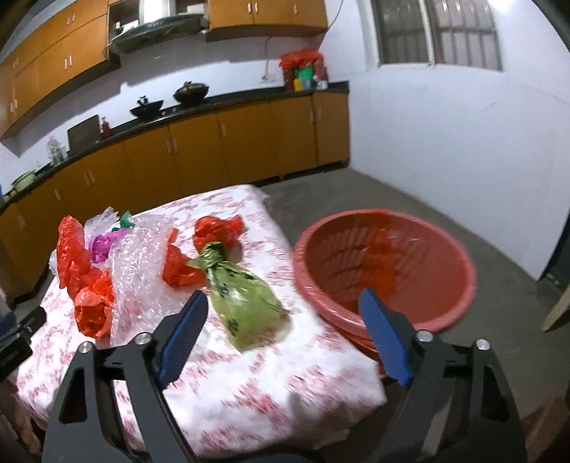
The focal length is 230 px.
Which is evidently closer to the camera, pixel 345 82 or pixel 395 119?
pixel 395 119

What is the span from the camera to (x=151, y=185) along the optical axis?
1472 mm

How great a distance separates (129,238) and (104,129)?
83.41 inches

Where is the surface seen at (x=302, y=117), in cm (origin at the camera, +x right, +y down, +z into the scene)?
(14.3, -92.7, 167.2)

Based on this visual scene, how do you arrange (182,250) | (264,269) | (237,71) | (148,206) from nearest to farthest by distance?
(264,269) < (182,250) < (148,206) < (237,71)

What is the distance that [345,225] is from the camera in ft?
1.321

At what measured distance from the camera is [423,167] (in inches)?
50.54

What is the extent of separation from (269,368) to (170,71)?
2.307 m

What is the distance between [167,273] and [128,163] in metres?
1.559

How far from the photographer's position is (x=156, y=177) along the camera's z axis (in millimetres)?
1466

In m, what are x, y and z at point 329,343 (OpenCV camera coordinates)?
(0.043, 0.108, 0.196)

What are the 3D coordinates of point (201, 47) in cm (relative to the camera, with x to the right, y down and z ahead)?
(-77.8, -171.7, 147.6)

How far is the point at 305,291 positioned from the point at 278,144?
1.664 meters

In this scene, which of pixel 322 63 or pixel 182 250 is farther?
pixel 322 63

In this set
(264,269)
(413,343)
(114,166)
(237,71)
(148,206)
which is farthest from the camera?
(237,71)

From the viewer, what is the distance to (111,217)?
0.345 metres

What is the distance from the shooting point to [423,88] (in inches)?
40.03

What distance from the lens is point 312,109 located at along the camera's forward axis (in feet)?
5.471

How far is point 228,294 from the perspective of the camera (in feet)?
0.696

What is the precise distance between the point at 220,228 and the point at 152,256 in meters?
0.102

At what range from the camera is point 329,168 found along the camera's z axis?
208.4 cm

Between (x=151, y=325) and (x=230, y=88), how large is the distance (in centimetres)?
220.1
